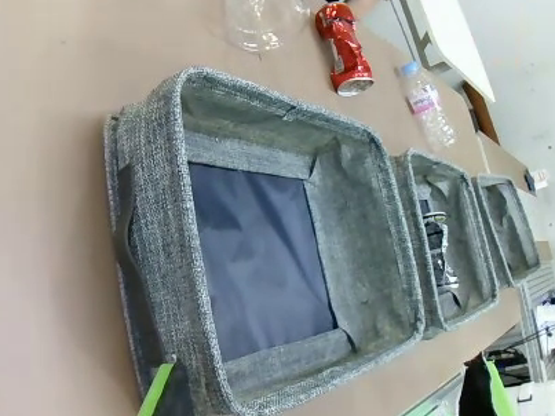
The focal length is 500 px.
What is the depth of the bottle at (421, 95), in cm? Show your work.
True size ≈ 16.7 cm
Opposite edges: (408, 63), (444, 147)
Apparent size = √((444 − 408)² + (147 − 63)²) = 91 px
Distance from the camera = focal length × true size ÷ apparent size = 500 × 16.7 ÷ 91 = 91.8 cm
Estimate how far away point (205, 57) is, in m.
0.455
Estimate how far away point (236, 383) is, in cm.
37.1
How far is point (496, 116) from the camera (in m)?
3.878
